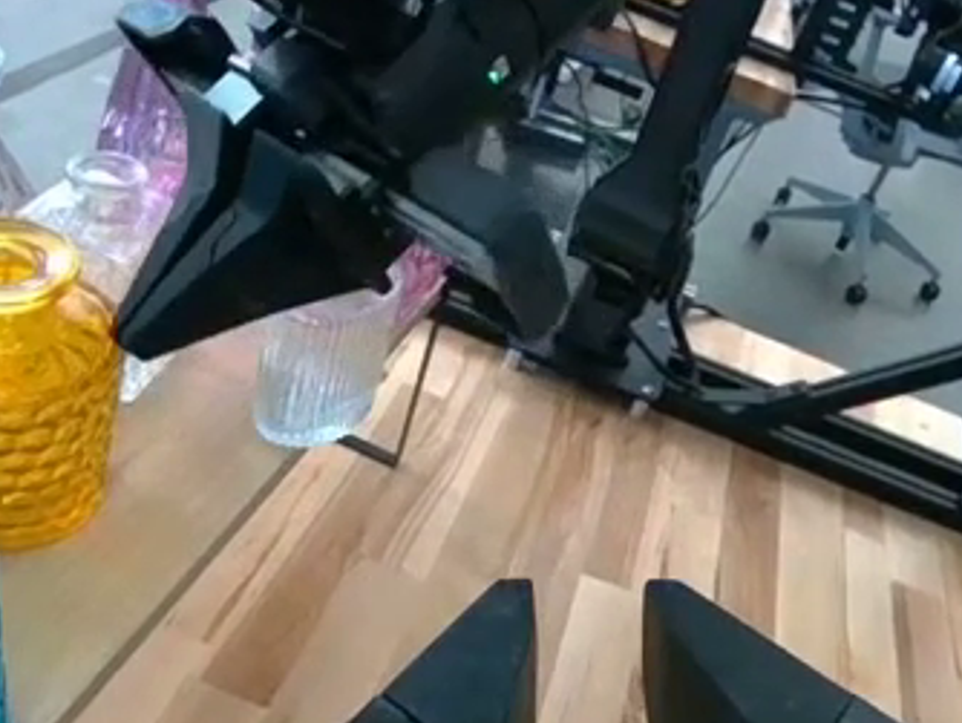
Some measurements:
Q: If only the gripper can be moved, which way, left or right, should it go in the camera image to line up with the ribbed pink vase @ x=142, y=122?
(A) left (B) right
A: A
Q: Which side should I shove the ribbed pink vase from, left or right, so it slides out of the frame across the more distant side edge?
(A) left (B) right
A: A
